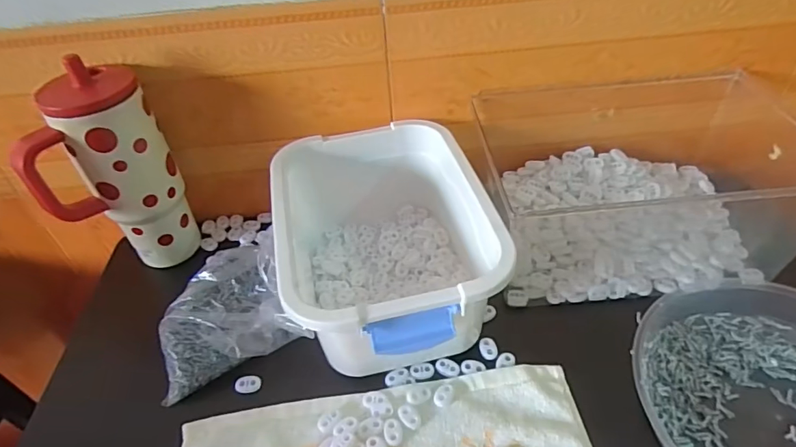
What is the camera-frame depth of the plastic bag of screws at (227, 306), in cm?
46.0
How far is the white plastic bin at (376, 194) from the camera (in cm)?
48.0
